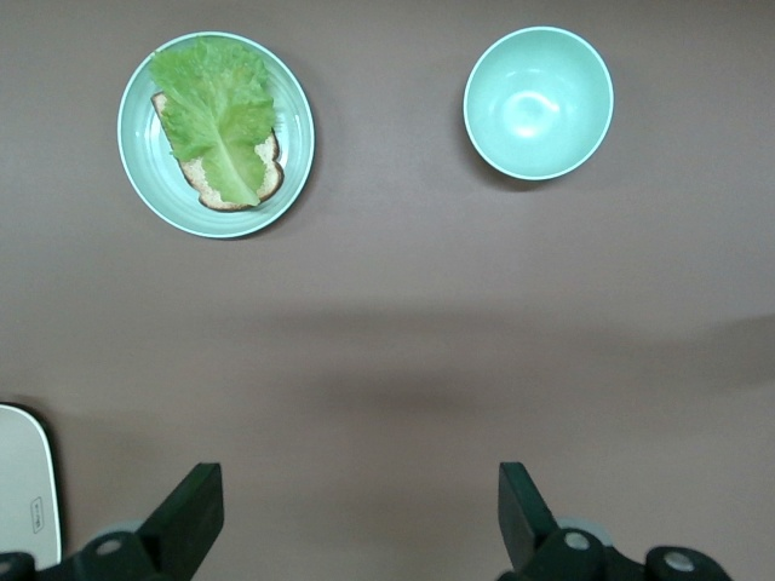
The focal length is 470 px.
**Question:** Looking at the image, how far left or right of the fingertips is the green plate near (154, 174)?
**Answer:** left: 0.236m

**Question:** Project the fingertip-to-green plate near (154, 174) vector onto the approach axis: how long is it?
**Answer:** 0.335m

